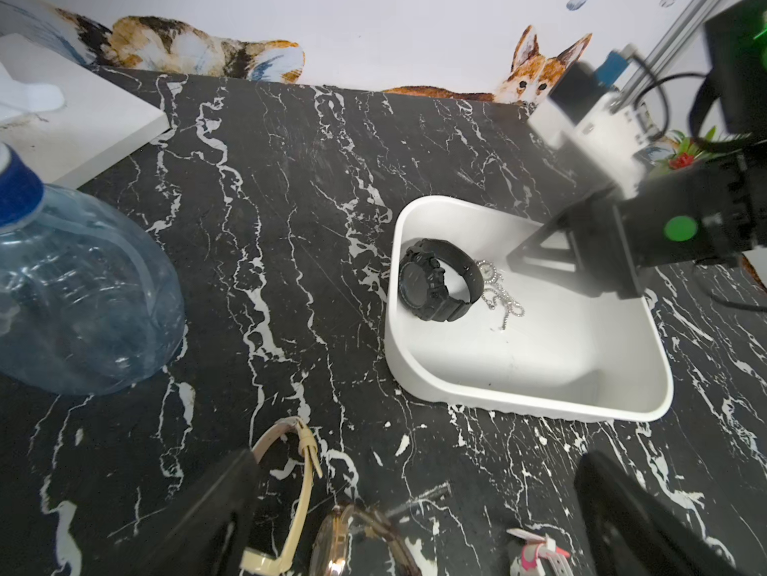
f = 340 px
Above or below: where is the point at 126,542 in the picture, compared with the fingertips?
below
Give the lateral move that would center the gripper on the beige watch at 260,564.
left: 7.8 cm
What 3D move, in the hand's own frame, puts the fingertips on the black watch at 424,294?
right: 0.4 cm, down: 4.6 cm, forward: 17.5 cm
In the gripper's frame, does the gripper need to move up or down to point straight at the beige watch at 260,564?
down
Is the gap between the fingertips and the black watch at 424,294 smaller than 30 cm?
yes
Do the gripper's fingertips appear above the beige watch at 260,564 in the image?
yes
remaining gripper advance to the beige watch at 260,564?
2.6 cm
